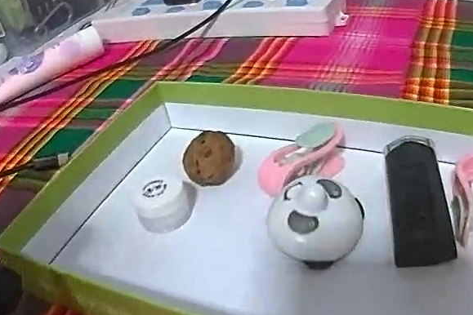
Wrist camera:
To line the white cap near (x=161, y=204) up horizontally with the black block near (x=420, y=204) in the image, which way should it not slide, left or right?
(A) left
(B) right
=> (A)
In which direction, leftward or rightward from the camera, would a sideways sweep of the pink toy car bring it into contact with the black block near (x=420, y=204)?
(A) rightward
(B) leftward
=> (A)
Would a robot be mistaken if it reported that the pink toy car appears left of the brown walnut in the camera image?
(A) no
(B) yes
=> (B)
Which way should I push the panda ball to get it farther from the brown walnut: left or right, from the camera's view?
(A) left
(B) right
=> (B)
A person stands opposite the camera, facing it. Is 'reach right from the panda ball' the right advice for getting the black charger?
(A) no
(B) yes
=> (B)
